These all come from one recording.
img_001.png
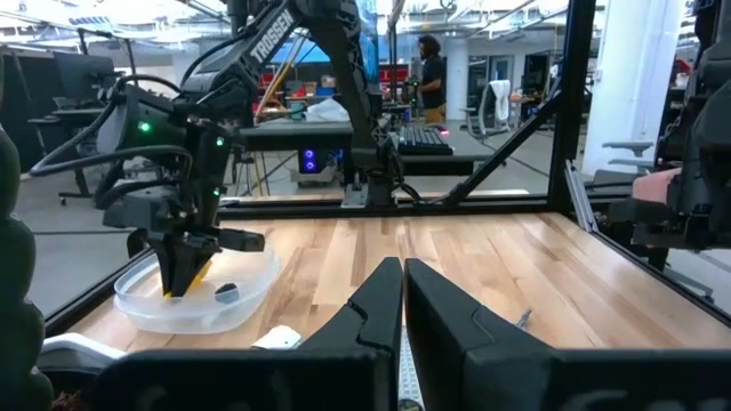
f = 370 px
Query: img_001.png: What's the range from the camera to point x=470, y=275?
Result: ~41.5 centimetres
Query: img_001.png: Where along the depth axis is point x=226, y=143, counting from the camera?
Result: ~36.7 centimetres
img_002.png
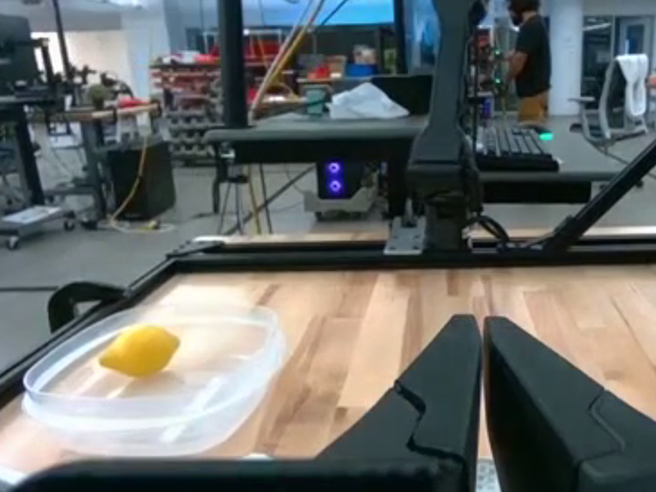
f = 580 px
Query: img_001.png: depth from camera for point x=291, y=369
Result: ~3.5 centimetres
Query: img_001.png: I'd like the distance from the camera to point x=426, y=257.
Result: ~45.7 centimetres
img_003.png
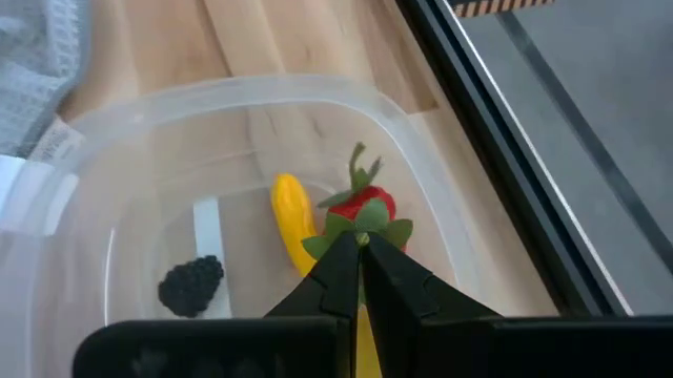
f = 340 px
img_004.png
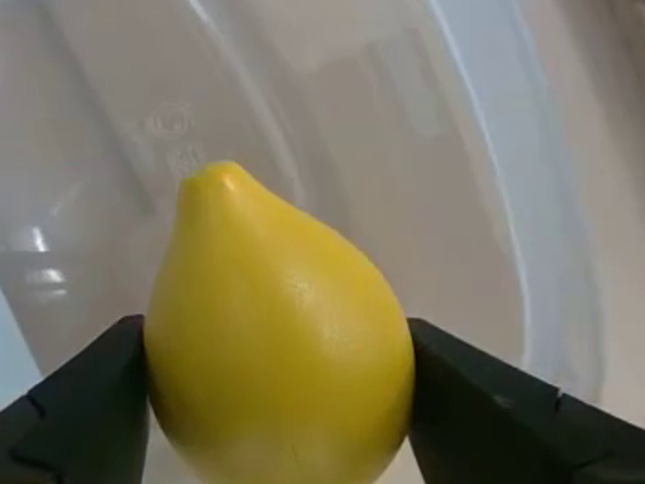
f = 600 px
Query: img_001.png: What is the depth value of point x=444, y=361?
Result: ~6.6 centimetres
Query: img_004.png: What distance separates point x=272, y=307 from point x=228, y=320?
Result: ~0.7 centimetres
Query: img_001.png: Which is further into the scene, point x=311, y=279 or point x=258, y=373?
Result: point x=311, y=279
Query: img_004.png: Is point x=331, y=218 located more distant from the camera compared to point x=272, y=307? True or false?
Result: true
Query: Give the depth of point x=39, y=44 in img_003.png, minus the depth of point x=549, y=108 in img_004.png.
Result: 4.1 centimetres
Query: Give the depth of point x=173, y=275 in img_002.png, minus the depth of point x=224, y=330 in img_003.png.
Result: 83.0 centimetres
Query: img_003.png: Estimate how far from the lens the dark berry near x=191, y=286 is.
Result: ~14.1 centimetres
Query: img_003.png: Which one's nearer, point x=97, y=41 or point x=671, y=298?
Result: point x=97, y=41
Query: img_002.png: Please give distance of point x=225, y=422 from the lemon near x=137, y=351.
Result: ~12.2 centimetres
